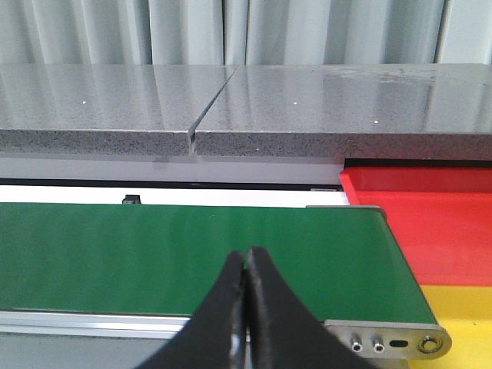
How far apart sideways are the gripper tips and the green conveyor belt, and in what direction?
9.8 cm to the left
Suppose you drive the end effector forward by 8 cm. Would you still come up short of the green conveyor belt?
Yes
